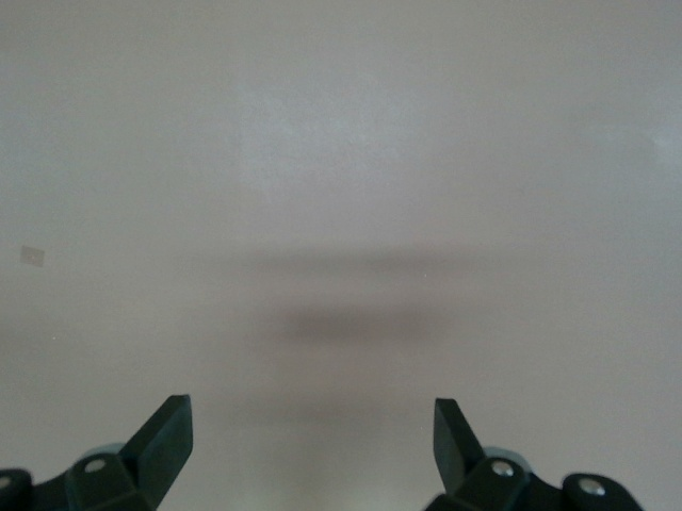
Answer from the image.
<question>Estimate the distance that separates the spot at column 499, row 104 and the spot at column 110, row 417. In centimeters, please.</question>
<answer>About 68.9 cm.</answer>
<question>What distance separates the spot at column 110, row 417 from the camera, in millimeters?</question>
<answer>About 586 mm from the camera.</answer>
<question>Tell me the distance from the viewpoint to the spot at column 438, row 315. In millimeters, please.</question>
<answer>574 mm or so.</answer>
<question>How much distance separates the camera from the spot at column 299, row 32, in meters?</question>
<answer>It's about 0.512 m away.</answer>
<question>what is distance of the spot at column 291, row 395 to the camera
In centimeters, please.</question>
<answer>That's 58.7 cm.</answer>
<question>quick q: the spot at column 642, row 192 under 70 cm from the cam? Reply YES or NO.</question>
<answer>YES</answer>
